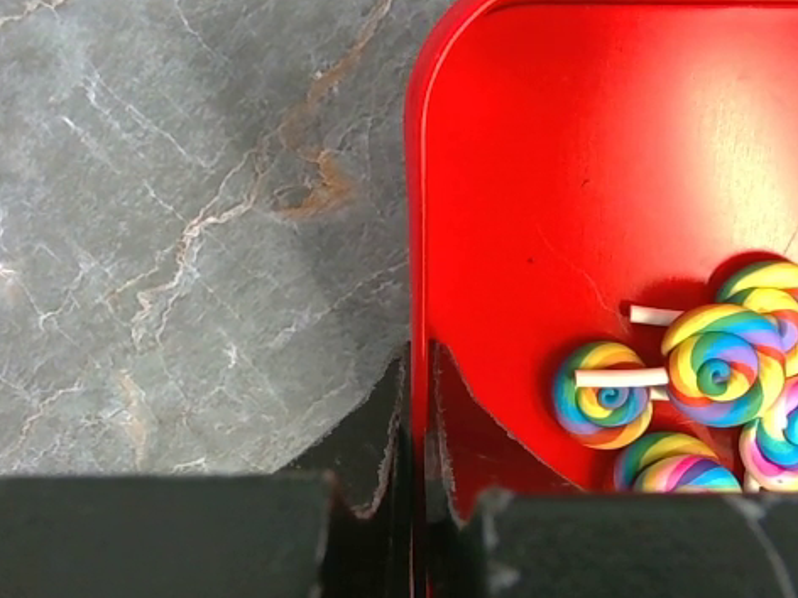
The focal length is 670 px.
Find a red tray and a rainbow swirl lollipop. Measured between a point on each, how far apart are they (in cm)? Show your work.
Red tray: at (628, 124), depth ≈ 13.8 cm
Rainbow swirl lollipop: at (601, 418), depth ≈ 14.8 cm
Gap across the image ≈ 6.4 cm
Depth gap = 14.8 - 13.8 = 1.0 cm
Total distance = √(gap across the image² + depth gap²) = √(6.4² + 1.0²) = 6.5 cm
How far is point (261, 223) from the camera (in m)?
0.152
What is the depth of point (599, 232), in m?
0.144
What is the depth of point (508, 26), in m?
0.134
